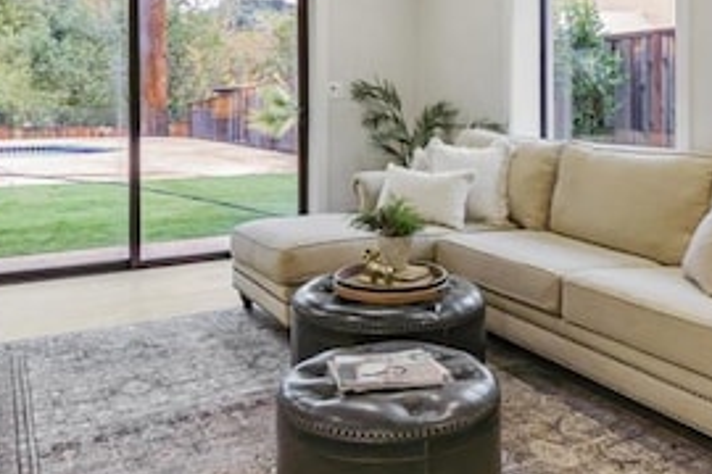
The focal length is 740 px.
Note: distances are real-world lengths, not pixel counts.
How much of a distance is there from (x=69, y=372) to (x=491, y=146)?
8.19 ft

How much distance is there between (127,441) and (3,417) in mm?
566

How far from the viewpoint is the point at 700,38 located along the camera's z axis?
11.2ft

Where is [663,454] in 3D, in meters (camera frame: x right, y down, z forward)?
(1.02, 0.70, 2.50)

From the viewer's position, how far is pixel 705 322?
91.0 inches

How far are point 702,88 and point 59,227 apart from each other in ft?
13.5

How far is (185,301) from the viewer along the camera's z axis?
4.43 m

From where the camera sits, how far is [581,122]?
457 cm

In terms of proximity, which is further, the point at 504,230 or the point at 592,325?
the point at 504,230

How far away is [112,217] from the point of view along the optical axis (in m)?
5.23

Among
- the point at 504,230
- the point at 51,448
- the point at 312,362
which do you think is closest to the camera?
the point at 312,362

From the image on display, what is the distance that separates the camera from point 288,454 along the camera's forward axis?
206cm

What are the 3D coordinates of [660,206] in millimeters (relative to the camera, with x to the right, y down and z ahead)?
(1359, -141, 3183)

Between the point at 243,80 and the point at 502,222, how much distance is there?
95.2 inches

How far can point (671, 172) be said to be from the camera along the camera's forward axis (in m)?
3.23

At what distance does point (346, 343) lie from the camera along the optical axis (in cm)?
265

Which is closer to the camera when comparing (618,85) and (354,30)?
(618,85)

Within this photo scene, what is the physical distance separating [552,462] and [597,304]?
598 mm

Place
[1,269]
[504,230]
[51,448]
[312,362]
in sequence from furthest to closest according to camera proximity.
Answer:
[1,269], [504,230], [51,448], [312,362]

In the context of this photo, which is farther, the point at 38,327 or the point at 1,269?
the point at 1,269

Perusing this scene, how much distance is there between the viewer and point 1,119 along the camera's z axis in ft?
15.9

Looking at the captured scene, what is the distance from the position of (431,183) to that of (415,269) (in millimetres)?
1190

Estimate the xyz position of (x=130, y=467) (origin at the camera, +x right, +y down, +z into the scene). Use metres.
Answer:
(-0.70, 0.71, 2.59)
